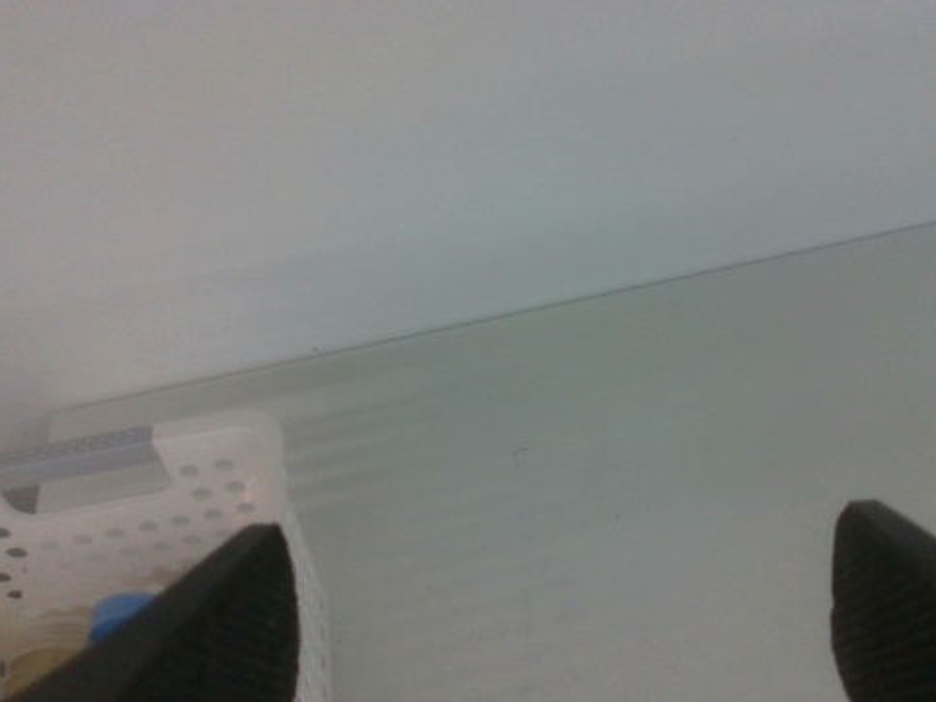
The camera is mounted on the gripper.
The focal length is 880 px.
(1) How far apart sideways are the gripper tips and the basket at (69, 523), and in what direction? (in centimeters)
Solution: left by 22.2
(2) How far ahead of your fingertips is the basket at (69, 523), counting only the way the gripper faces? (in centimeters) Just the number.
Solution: 25.4
